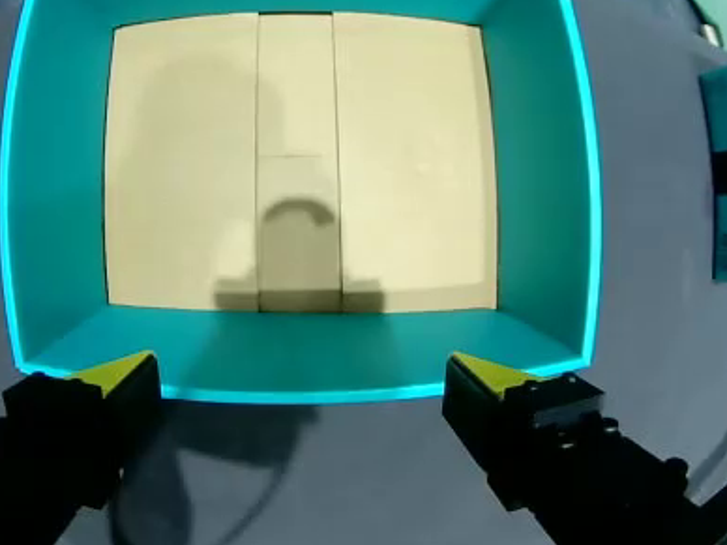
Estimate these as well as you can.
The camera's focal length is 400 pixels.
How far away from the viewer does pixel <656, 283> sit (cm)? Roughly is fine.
40 cm

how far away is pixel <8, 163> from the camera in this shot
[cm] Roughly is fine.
16 cm

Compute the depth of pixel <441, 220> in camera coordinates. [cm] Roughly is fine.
34 cm

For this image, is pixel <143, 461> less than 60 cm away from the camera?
yes

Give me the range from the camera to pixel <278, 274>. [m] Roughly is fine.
0.32 m

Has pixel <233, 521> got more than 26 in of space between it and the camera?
no

